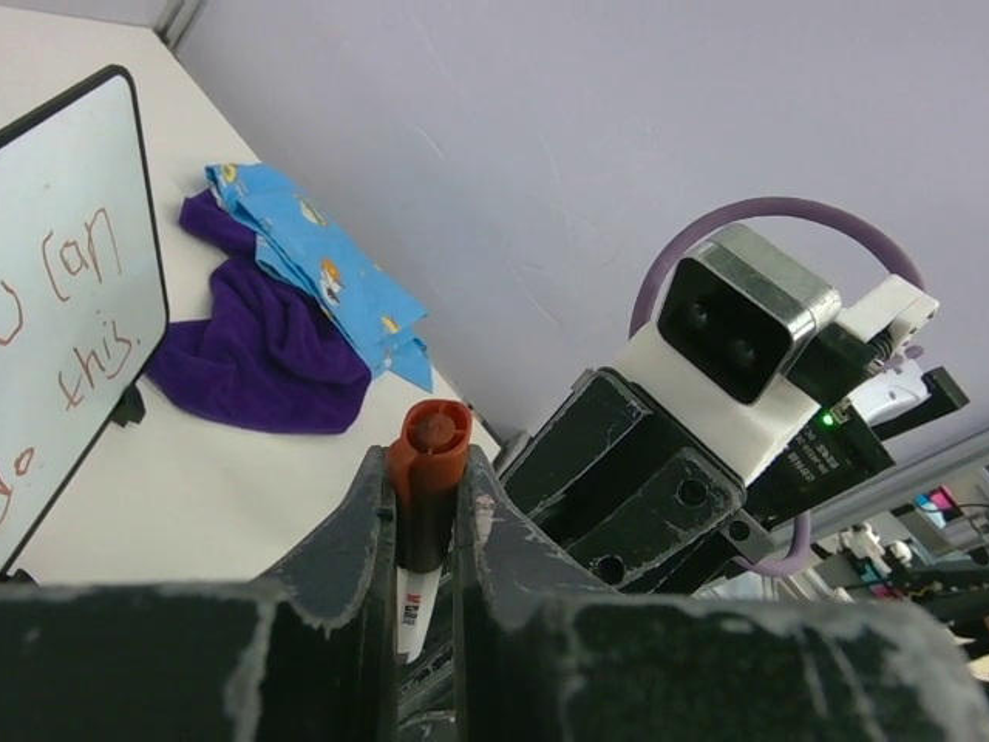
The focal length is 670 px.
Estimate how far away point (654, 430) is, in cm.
20.7
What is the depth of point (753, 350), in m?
0.191
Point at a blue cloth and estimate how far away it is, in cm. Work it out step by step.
Position in the image: (305, 254)
Edge pixels: (215, 166), (432, 373)
Span in the image = √((432 − 215)² + (373 − 166)²) = 300 px
Actual span ≈ 34.0 cm
Depth = focal length × actual span / span in the image = 670 × 34.0 / 300 = 75.9 cm
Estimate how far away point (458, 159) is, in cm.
82.3
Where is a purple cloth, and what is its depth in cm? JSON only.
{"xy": [260, 370], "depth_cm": 59.9}
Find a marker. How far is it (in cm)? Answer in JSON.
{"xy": [428, 452], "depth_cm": 11.6}
